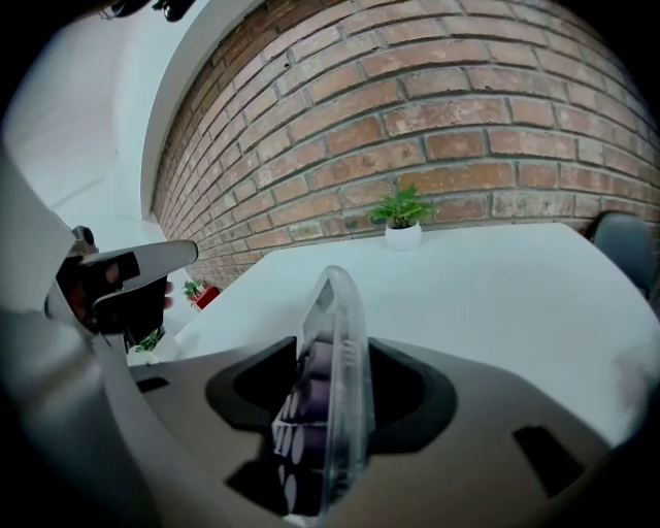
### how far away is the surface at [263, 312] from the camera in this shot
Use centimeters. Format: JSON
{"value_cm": 23.5}

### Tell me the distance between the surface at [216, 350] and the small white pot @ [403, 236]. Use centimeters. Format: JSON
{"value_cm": 34.2}

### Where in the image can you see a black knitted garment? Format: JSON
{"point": null}

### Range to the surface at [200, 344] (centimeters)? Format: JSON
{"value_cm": 20.5}

